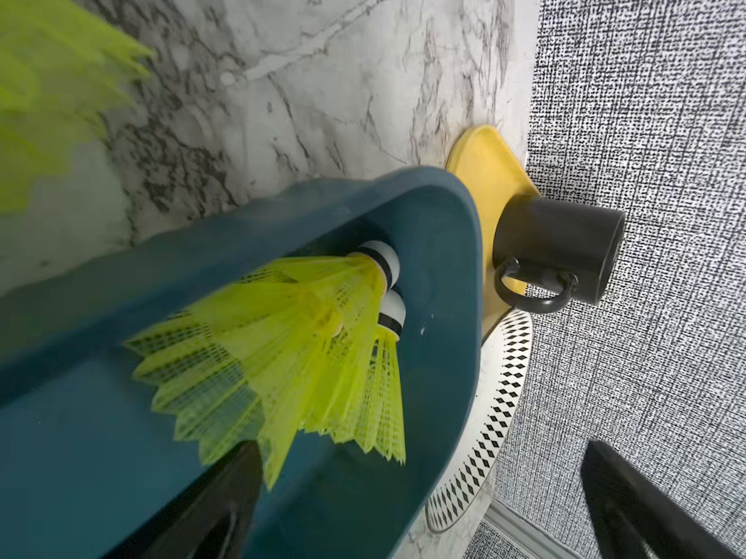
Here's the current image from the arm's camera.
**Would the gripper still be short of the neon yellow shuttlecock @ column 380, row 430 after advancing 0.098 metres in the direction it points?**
no

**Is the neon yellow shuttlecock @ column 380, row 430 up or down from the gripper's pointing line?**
down

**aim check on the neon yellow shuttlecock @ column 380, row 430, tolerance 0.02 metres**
no

